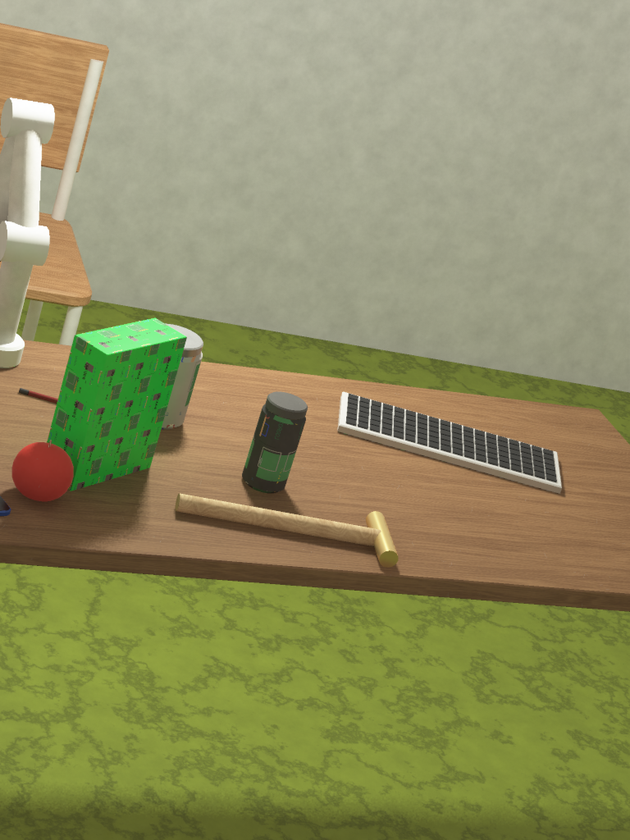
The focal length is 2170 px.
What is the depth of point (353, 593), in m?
4.505
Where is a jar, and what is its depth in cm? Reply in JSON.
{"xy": [275, 442], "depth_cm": 303.3}
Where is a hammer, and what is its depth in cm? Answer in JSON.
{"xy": [298, 523], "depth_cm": 297.3}
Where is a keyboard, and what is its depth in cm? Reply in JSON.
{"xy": [449, 442], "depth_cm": 336.9}
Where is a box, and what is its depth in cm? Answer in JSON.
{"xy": [116, 399], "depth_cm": 289.3}
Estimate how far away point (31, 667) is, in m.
3.915
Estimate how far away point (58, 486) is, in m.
2.833
